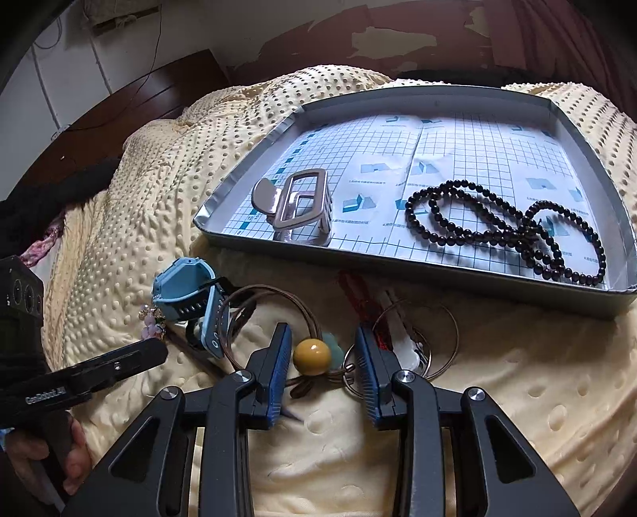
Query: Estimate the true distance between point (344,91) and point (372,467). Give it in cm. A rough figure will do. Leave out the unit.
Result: 55
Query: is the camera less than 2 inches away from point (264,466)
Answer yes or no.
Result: no
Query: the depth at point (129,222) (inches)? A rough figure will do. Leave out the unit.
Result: 11
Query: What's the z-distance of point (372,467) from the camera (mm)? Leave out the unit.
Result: 71
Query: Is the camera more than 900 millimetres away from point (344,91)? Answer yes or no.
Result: no
